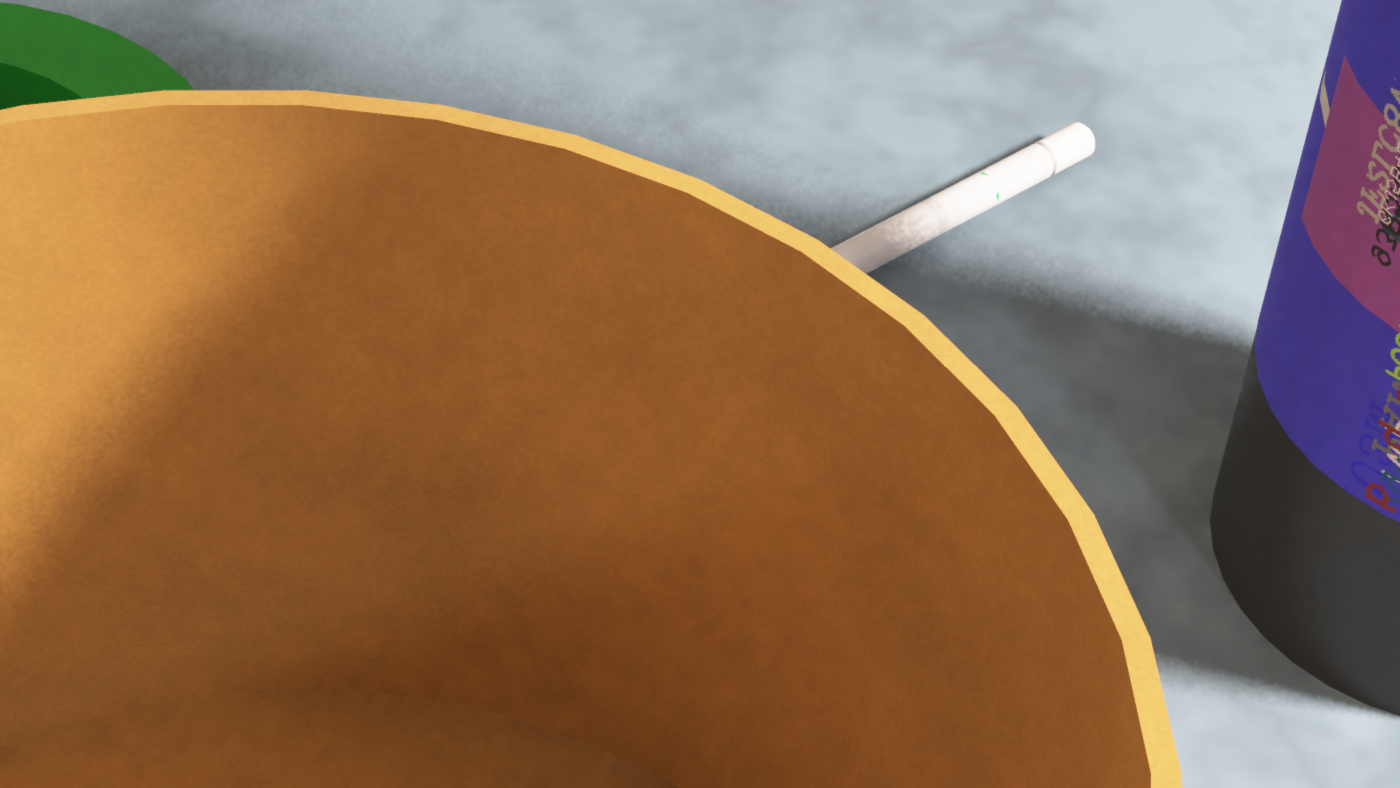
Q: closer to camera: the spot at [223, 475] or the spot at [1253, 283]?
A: spot at [223, 475]
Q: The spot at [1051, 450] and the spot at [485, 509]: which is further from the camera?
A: spot at [1051, 450]
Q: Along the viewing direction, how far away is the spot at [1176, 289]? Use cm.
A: 47.0
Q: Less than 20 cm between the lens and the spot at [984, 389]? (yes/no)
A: no
